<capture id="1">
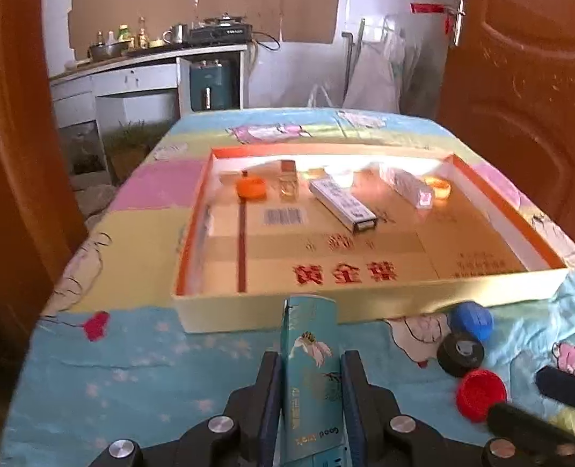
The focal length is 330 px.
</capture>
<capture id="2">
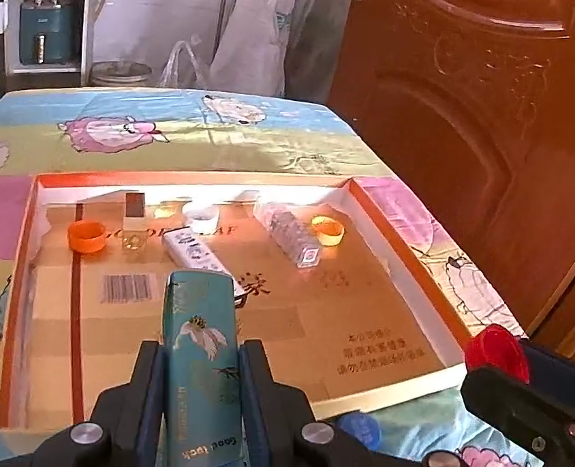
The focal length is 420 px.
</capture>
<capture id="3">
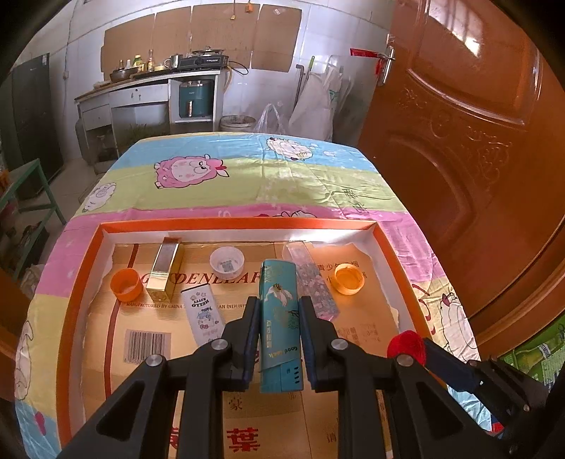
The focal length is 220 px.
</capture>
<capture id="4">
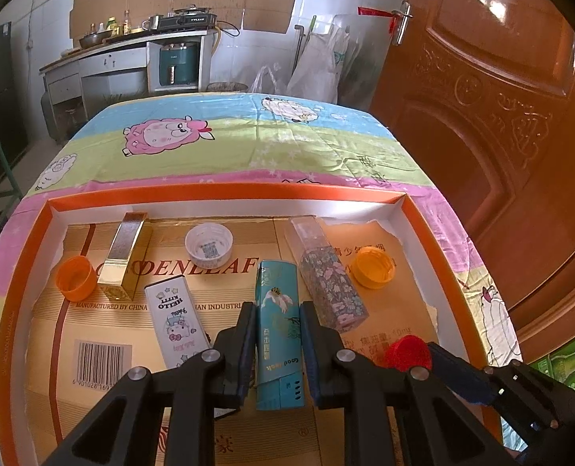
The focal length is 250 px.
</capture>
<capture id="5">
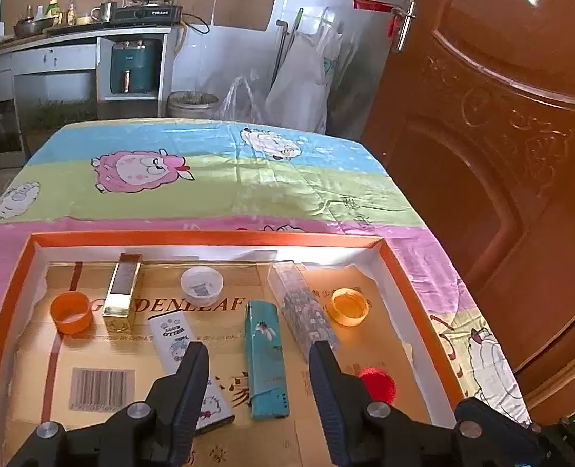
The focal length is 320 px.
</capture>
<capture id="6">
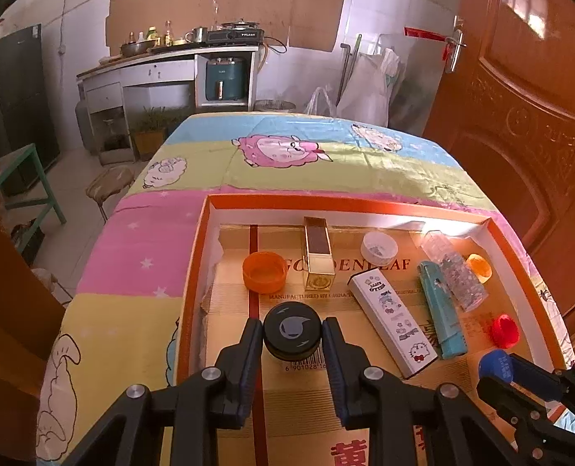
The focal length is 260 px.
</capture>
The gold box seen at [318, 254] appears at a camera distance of 17.2 cm.
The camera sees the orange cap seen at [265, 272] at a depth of 16.9 cm.
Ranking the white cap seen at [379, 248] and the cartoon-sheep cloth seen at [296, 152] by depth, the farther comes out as the cartoon-sheep cloth.
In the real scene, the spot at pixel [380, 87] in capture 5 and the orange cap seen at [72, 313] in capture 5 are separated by 98.9 cm, point to point.
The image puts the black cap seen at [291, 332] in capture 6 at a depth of 11.3 cm.
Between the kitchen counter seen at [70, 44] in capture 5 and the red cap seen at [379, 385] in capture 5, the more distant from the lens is the kitchen counter.
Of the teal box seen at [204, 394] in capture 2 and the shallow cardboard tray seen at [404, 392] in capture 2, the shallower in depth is the teal box.
